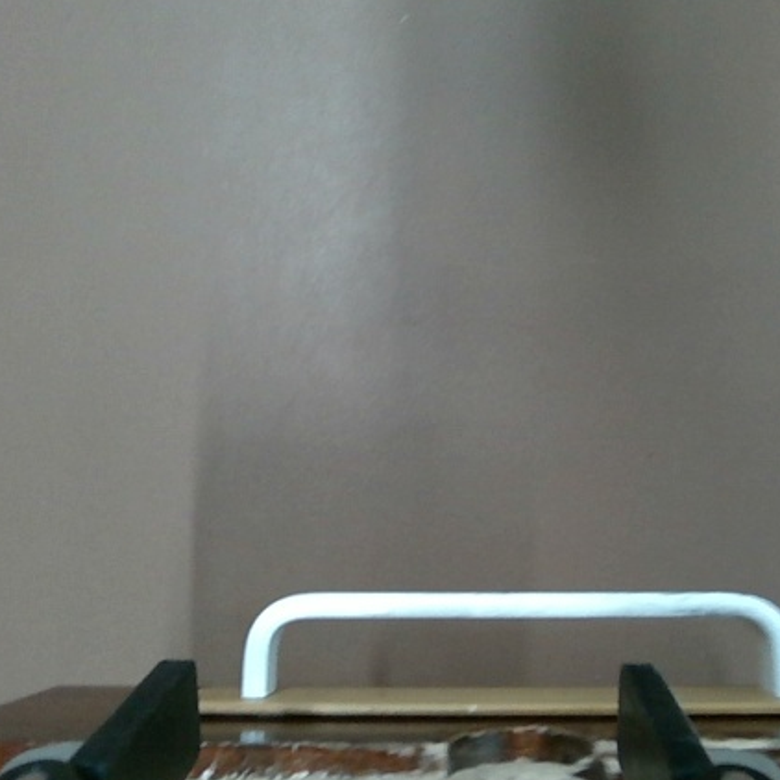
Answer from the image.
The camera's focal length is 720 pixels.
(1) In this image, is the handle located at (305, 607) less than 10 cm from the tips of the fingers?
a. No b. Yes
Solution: b. Yes
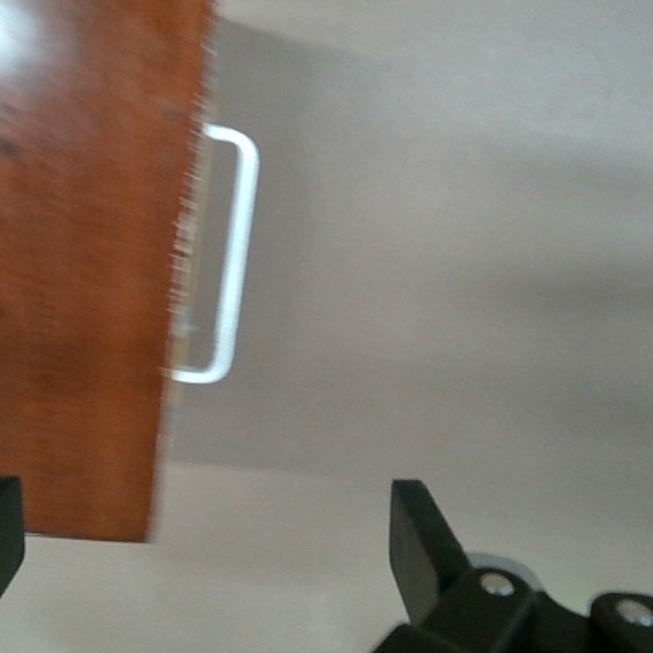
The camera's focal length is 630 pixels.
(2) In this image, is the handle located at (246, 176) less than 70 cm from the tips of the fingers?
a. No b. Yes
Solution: b. Yes
